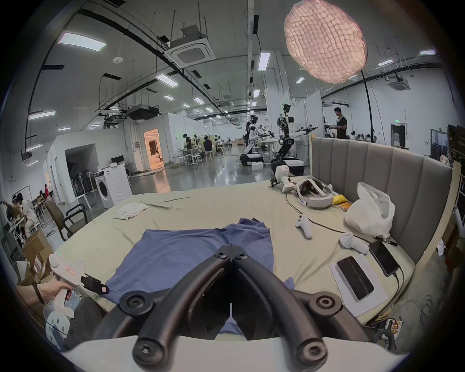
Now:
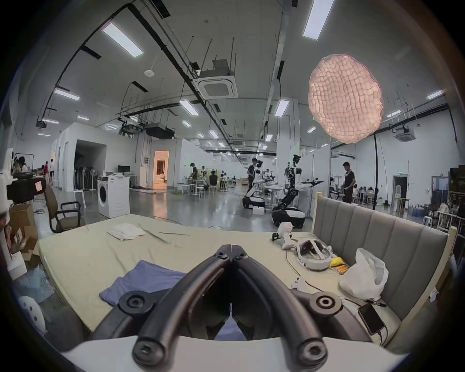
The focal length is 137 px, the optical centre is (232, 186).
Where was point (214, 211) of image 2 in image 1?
[216, 175]
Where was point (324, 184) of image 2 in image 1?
[319, 130]
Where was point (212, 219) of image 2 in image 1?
[215, 183]
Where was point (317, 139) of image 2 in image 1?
[307, 90]
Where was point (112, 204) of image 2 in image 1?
[114, 194]
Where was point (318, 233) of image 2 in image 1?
[317, 175]
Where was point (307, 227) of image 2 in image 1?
[307, 173]
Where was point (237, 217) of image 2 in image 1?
[238, 176]
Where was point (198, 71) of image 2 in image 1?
[168, 43]
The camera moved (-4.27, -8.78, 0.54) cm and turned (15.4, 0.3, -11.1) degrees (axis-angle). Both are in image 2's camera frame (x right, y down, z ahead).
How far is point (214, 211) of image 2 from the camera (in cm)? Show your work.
In image 1: (216, 175)
Lens distortion: small
With the camera's turn undone = (216, 175) rotated by (-15.4, -0.3, 11.1) degrees = (214, 209)
Parallax in y = 209 − 211 = -2 px, too small to triangulate
Depth by eye ≈ 376.6 cm
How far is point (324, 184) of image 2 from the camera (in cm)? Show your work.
In image 1: (319, 130)
Lens distortion: too large to triangulate
Depth by eye ≈ 249.1 cm
